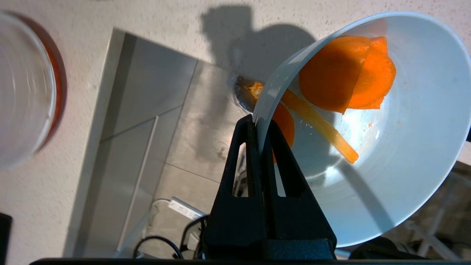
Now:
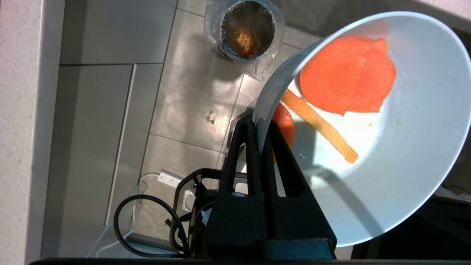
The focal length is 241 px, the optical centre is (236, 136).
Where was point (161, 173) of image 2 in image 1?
[172, 200]
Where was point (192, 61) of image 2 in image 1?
[210, 102]
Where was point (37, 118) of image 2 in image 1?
[77, 190]
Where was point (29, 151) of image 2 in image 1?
[68, 214]
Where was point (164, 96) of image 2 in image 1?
[181, 131]
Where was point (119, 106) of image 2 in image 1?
[140, 152]
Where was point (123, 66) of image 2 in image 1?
[146, 123]
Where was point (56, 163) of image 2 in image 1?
[85, 213]
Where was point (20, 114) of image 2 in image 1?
[65, 186]
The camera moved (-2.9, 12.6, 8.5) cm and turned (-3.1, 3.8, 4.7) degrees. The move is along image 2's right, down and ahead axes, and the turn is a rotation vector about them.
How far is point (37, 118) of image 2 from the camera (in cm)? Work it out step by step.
Same point in image 1: (77, 190)
Lens distortion: small
Without the rotation = (77, 190) rotated by (3.1, -3.8, -4.7) degrees = (60, 193)
Disparity in y = 193 - 118 = 75 px
Pixels from centre = 193 - 136 = 57 px
Depth = (focal length · move down - pixels from centre · move ahead) / disparity = (241 · 12.6 - 57 · 8.5) / 75 = (3036.6 - 484.5) / 75 = 2552.1 / 75 = 34.0 cm
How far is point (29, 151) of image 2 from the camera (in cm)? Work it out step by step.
Same point in image 1: (68, 214)
Lens distortion: small
Without the rotation = (68, 214) rotated by (3.1, -3.8, -4.7) degrees = (53, 218)
Disparity in y = 218 - 151 = 67 px
Pixels from centre = 218 - 136 = 82 px
Depth = (focal length · move down - pixels from centre · move ahead) / disparity = (241 · 12.6 - 82 · 8.5) / 67 = (3036.6 - 697) / 67 = 2339.6 / 67 = 34.9 cm
